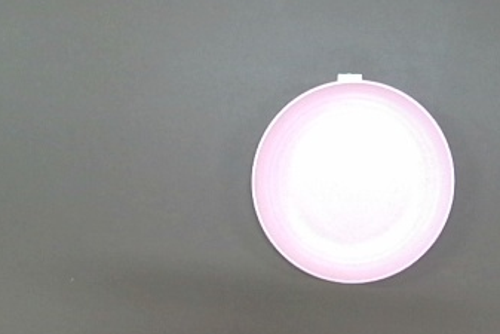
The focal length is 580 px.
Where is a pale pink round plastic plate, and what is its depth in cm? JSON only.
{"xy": [353, 169], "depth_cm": 57.8}
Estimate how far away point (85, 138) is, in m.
0.58
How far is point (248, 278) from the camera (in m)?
0.60
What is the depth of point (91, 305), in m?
0.61
